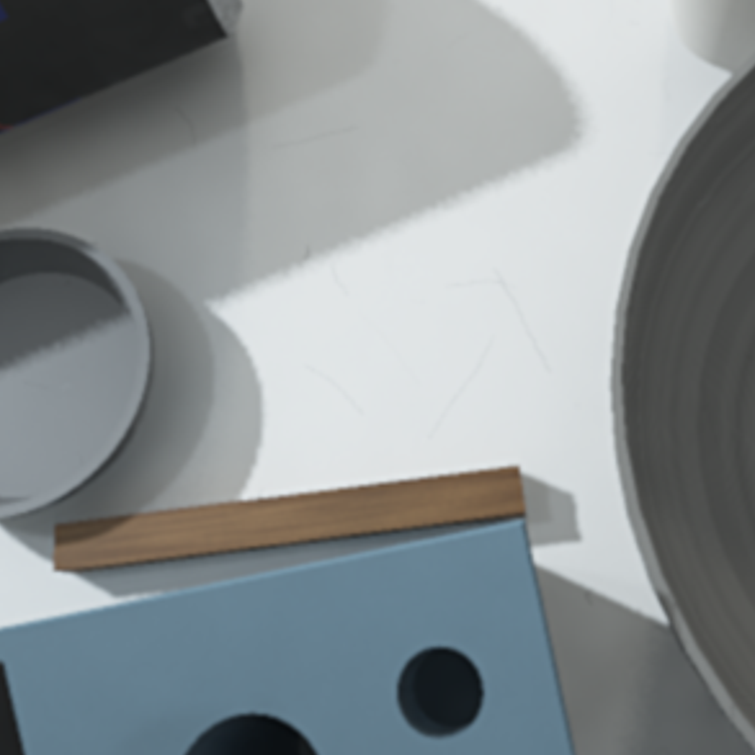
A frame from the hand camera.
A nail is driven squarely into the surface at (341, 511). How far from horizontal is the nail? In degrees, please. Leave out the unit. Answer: 90
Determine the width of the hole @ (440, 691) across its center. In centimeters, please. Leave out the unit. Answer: 0.9
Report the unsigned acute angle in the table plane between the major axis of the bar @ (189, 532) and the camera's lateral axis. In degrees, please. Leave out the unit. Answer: 5
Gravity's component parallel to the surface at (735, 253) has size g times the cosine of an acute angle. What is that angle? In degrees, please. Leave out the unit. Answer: 44
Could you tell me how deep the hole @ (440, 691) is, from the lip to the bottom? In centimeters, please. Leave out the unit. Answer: 1.5
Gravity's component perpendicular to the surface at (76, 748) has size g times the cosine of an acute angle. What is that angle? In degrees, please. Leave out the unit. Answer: 0
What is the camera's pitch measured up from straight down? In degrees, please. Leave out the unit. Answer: 18
